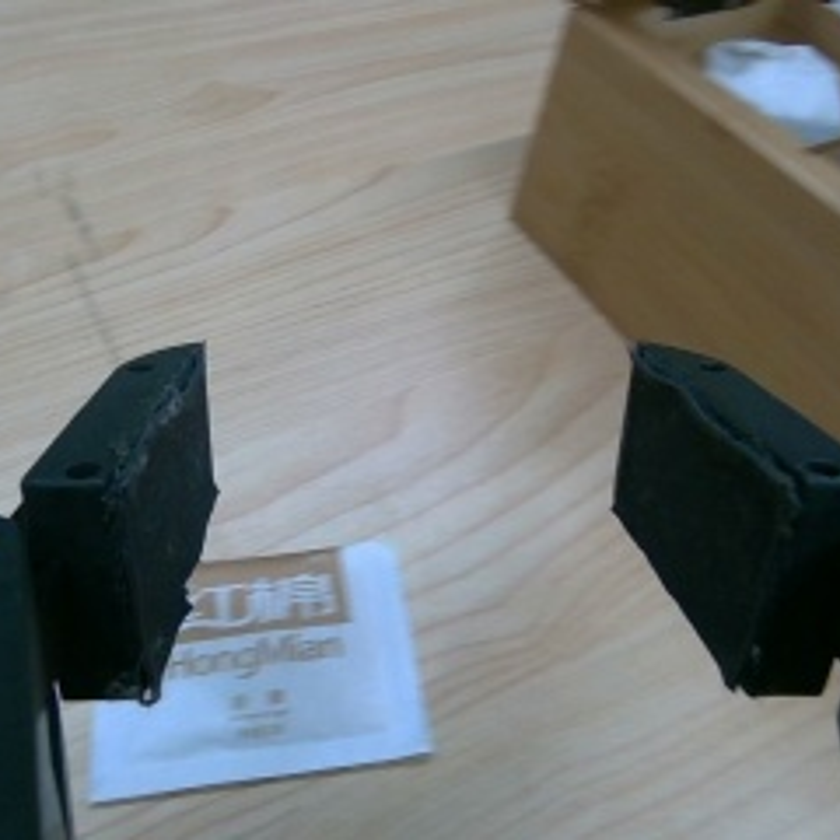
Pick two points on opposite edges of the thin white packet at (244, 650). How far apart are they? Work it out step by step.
Real size ≈ 4.8 cm
Edge pixels: (231, 560), (262, 775)
Size in the image = sqrt((262 - 231)^2 + (775 - 560)^2) = 217 px
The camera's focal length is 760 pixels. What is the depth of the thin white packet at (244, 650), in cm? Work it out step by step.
Distance from the camera = focal length * real size / size in the image = 760 * 4.8 / 217 = 16.8 cm
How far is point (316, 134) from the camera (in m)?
0.29
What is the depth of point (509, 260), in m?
0.26
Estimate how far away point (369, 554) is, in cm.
18.5
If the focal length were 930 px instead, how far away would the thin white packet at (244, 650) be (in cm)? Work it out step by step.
Distance from the camera = focal length * real size / size in the image = 930 * 4.8 / 217 = 20.6 cm
